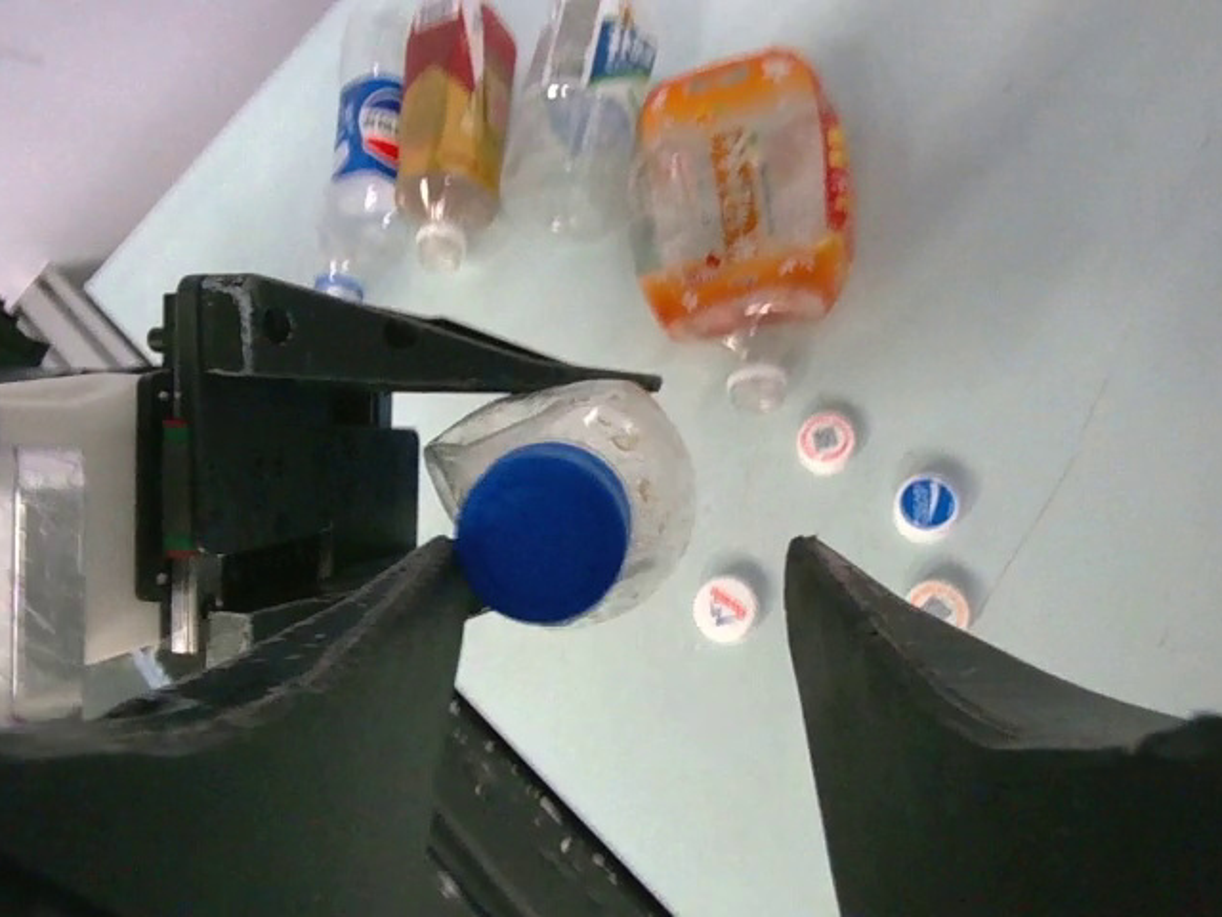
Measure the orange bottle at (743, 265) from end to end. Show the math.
True span ≈ 18.4 cm
Edges: (743, 58), (743, 407)
Apparent span = 407 - 58 = 349 px
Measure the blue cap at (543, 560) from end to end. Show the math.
True span ≈ 3.0 cm
Edges: (543, 444), (543, 623)
Apparent span = 623 - 444 = 179 px
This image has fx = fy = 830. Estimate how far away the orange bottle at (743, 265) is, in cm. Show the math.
Distance = focal length * true span / apparent span = 830 * 18.4 / 349 = 43.8 cm
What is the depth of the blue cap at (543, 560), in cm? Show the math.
Distance = focal length * true span / apparent span = 830 * 3.0 / 179 = 13.9 cm
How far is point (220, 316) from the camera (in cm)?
17.0
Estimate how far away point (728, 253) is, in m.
0.441
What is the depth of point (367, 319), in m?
0.195
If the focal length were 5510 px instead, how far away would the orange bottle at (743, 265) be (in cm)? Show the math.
Distance = focal length * true span / apparent span = 5510 * 18.4 / 349 = 290.5 cm
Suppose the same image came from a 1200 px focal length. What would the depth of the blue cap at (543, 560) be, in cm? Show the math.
Distance = focal length * true span / apparent span = 1200 * 3.0 / 179 = 20.1 cm
